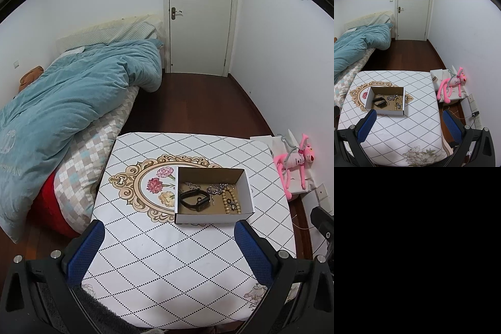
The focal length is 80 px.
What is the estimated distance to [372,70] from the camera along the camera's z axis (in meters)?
1.141

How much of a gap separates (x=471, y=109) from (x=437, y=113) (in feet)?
1.777

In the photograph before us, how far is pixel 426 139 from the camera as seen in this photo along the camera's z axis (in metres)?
0.292

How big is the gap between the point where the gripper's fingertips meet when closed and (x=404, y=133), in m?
0.254

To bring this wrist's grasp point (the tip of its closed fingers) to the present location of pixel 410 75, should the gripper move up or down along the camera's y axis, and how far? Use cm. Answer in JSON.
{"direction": "up", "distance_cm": 9.8}

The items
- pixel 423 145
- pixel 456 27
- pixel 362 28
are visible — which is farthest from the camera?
pixel 362 28

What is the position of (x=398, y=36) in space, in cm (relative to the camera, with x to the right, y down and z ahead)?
(-53.9, -141.2, 198.8)

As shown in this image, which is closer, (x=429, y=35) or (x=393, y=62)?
(x=393, y=62)

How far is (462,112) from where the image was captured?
78.0cm

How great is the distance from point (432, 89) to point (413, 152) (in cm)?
37.0

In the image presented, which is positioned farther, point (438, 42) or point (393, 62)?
point (438, 42)

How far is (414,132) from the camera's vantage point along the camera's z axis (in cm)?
31.0

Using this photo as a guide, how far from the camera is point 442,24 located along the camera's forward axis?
1.141 meters

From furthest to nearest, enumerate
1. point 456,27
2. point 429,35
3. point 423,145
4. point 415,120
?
point 429,35 → point 456,27 → point 415,120 → point 423,145

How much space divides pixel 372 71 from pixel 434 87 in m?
0.623

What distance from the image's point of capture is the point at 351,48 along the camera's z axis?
44.3 centimetres

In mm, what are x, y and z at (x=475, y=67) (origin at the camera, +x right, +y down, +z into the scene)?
(573, -160, 604)

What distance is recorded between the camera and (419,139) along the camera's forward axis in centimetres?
28.8

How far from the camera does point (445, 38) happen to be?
1.142 m

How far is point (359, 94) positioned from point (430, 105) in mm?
427

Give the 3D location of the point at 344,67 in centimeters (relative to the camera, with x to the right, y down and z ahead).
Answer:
(-55.6, -13.2, 40.8)

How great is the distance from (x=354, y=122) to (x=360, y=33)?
129.4 centimetres

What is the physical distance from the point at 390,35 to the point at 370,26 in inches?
20.79

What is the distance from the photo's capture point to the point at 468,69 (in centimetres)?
71.1

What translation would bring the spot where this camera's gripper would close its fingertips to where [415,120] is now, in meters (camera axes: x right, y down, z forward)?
(0.004, 0.134, 0.219)

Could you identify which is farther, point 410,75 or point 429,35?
point 429,35

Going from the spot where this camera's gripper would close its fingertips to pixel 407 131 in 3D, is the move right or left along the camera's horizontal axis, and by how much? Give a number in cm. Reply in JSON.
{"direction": "left", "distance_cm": 2.7}
